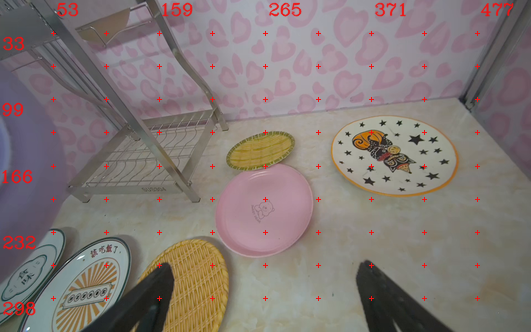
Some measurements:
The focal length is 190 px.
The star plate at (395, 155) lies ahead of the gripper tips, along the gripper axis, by 30 cm.
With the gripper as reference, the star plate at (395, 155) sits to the right.
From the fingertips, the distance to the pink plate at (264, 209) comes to 29 cm.
